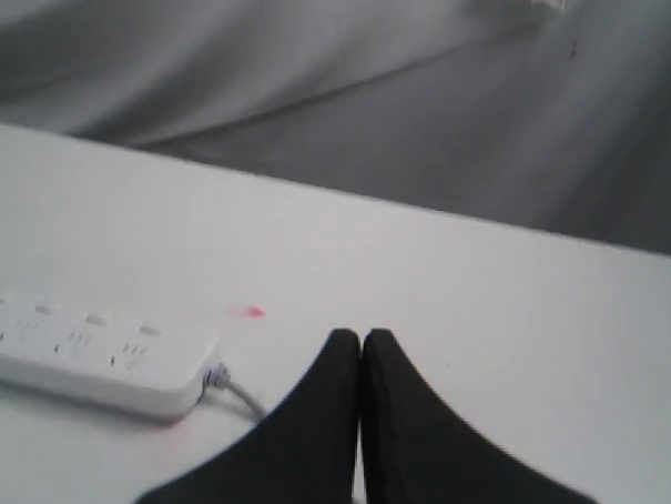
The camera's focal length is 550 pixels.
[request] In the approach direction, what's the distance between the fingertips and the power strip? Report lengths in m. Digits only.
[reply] 0.222
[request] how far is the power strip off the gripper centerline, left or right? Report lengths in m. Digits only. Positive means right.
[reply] -0.155
